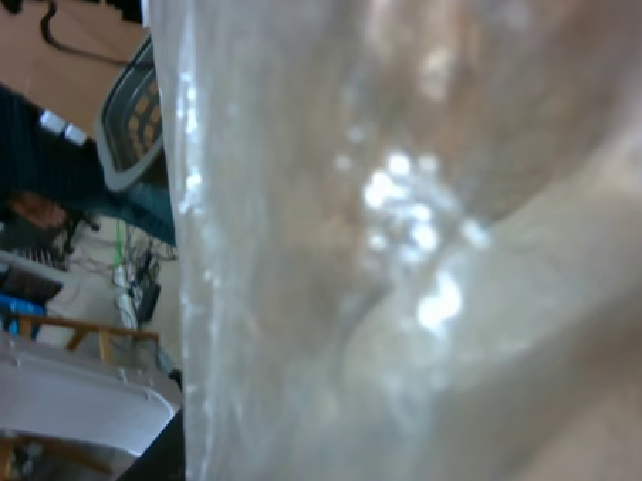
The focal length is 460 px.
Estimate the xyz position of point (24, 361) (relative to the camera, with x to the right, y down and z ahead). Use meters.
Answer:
(-0.224, 0.092, 0.351)

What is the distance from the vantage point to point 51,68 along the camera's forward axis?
29.73 inches

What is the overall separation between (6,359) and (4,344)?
16 millimetres

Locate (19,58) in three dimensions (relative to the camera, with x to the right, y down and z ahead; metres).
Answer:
(-0.484, -0.292, 0.739)

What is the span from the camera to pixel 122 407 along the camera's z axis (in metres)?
0.41

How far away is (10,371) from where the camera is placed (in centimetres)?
34.1

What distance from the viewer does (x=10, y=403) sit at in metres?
0.35

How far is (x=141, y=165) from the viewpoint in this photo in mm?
476

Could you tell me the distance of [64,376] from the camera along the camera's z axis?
0.37 metres

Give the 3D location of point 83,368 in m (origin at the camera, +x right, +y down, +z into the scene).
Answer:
(-0.198, 0.106, 0.386)

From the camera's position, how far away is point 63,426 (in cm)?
38.6

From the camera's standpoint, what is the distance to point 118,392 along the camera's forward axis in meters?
0.40

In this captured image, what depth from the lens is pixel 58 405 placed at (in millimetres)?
377
